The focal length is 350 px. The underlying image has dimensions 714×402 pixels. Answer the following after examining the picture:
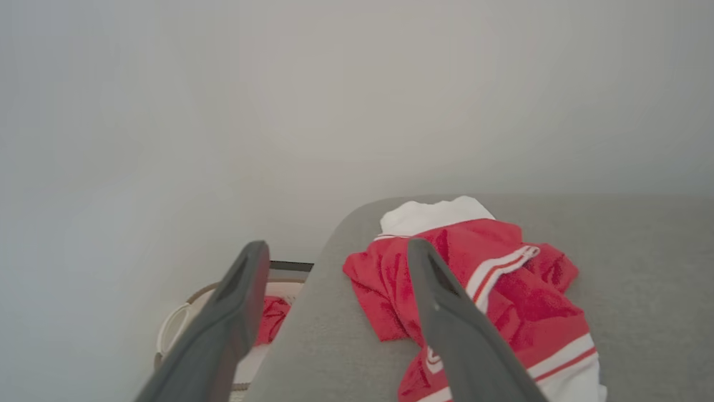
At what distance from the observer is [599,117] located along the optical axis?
0.552m

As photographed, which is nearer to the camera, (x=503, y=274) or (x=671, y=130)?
(x=503, y=274)

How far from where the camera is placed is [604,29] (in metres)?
0.485

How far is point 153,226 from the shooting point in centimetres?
61.4

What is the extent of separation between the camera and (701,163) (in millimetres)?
541

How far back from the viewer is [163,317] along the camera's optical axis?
2.107 ft

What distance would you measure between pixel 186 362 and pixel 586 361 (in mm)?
255

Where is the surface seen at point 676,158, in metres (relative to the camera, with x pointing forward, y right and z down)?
(0.550, 0.496, -0.067)

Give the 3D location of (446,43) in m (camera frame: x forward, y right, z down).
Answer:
(0.543, 0.138, -0.244)

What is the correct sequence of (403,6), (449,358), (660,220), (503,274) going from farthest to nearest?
(403,6) → (660,220) → (503,274) → (449,358)

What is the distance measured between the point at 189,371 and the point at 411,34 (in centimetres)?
57.6

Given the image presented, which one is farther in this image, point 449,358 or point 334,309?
point 334,309

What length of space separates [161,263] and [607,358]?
0.658 metres

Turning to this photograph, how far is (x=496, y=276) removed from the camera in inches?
9.77

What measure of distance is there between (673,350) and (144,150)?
70.8cm

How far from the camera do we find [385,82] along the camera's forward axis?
0.594 m

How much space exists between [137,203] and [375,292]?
0.469 metres

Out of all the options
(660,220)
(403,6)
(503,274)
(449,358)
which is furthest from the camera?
(403,6)

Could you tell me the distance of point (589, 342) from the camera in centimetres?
23.4

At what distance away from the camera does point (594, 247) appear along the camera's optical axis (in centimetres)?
33.6

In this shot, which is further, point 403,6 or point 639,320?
point 403,6

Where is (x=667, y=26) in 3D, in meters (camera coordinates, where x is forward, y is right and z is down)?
(0.462, 0.414, -0.233)

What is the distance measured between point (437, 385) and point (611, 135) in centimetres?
52.2
